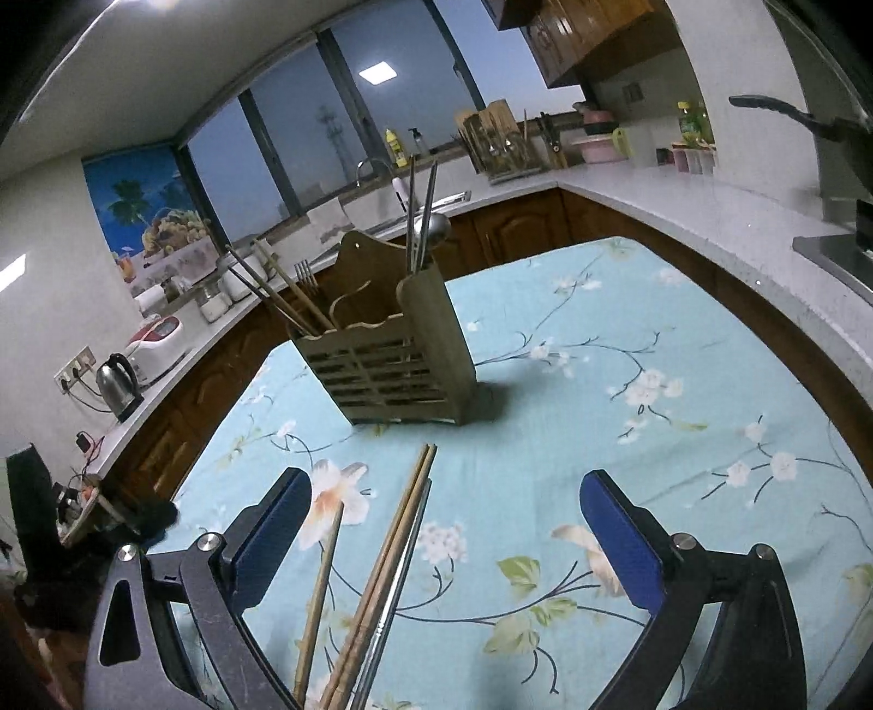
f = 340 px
From the image, the width of the wooden holder near (401, 361) is estimated at 150 mm.
